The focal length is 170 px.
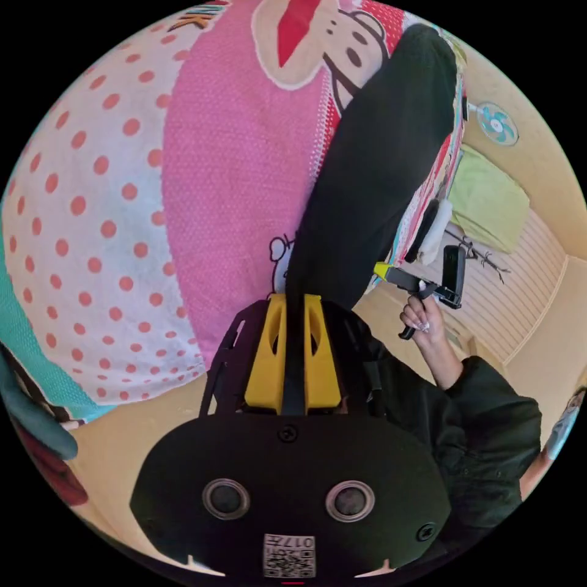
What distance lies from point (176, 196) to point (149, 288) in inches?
2.02

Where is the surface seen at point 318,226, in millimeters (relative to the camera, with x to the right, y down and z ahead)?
(20, -67, 149)

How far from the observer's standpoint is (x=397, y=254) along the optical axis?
48.5 centimetres

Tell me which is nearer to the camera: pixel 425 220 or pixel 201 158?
pixel 201 158

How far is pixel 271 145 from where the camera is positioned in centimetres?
7.7

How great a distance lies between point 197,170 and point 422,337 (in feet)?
1.368

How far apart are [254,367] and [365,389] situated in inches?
1.98

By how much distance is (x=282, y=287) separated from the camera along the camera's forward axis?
0.558ft

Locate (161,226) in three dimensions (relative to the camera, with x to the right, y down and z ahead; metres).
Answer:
(-0.065, -0.036, 0.064)

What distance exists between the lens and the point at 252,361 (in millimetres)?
78

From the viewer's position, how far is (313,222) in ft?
0.471

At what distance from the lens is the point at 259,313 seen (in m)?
0.103

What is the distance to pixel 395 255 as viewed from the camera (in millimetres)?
467

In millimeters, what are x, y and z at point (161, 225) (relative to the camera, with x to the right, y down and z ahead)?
(-66, -36, 64)

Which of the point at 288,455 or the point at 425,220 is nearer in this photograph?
the point at 288,455

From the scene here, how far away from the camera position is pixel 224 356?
77 millimetres

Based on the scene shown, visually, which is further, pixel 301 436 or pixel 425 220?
pixel 425 220

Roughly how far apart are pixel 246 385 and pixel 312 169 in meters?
0.153

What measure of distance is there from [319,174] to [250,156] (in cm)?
7.1

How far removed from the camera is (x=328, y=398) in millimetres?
63

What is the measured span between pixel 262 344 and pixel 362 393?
53mm
